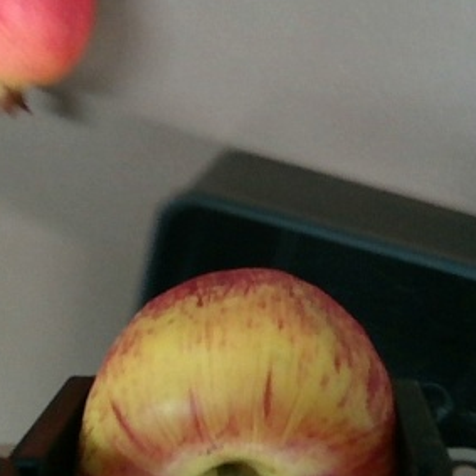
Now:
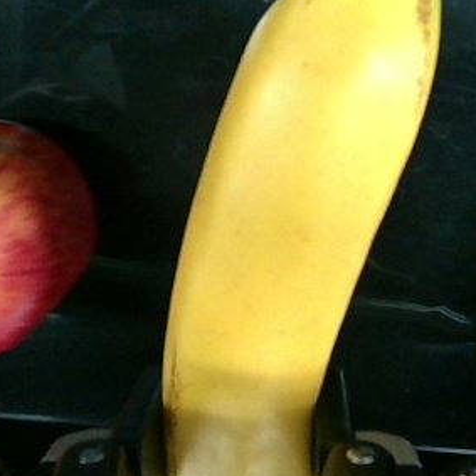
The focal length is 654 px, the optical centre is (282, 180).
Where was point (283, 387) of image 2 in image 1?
out of view
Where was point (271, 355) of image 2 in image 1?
out of view
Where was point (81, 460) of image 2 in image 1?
on the gripper
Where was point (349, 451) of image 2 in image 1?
on the gripper
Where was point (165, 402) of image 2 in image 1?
on the gripper
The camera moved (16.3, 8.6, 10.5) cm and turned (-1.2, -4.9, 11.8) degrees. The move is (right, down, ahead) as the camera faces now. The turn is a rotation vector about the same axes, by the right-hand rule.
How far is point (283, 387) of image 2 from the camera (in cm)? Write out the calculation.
In image 1: out of view, so can't triangulate
Depth by eye ≈ 12.5 cm
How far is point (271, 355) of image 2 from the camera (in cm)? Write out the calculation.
In image 1: out of view, so can't triangulate
Depth by eye ≈ 12.3 cm
